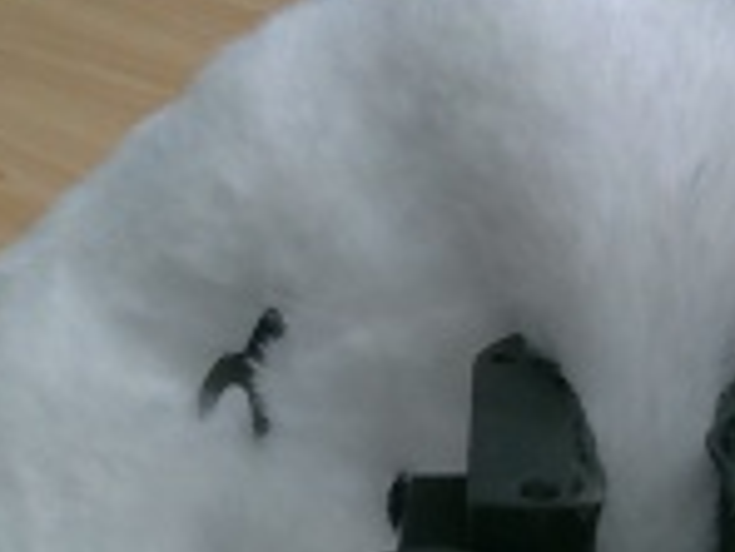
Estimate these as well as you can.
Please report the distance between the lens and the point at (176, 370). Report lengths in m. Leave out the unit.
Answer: 0.14
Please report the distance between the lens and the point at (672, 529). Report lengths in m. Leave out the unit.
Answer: 0.08
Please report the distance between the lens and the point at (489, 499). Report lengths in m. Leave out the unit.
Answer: 0.08
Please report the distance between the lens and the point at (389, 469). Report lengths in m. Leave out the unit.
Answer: 0.11
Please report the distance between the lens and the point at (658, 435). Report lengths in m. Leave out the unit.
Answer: 0.09
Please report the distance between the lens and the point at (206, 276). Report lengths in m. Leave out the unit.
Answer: 0.13
